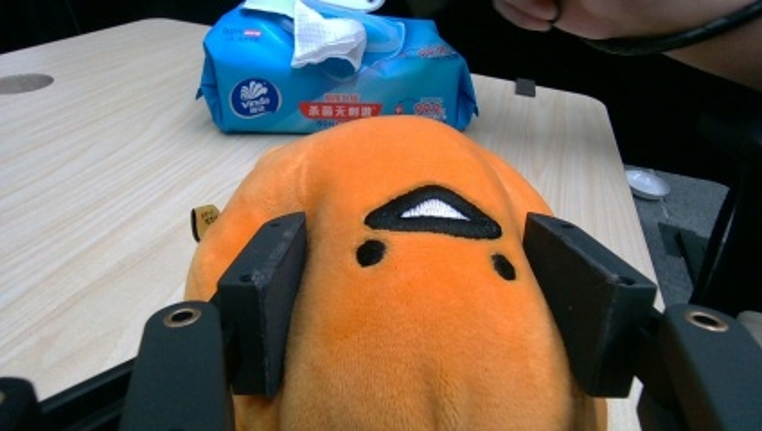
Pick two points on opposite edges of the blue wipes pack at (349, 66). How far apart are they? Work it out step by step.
Real span: about 19.1 cm
Opposite edges: (203, 66), (466, 66)
Apparent span = 466 - 203 = 263 px
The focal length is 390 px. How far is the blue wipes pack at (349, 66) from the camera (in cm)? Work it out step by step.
Depth = focal length * real span / apparent span = 390 * 19.1 / 263 = 28.3 cm
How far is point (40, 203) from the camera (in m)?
0.22
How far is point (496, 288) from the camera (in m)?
0.08
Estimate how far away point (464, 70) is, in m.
0.30
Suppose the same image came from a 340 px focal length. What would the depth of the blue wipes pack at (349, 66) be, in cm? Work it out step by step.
Depth = focal length * real span / apparent span = 340 * 19.1 / 263 = 24.7 cm
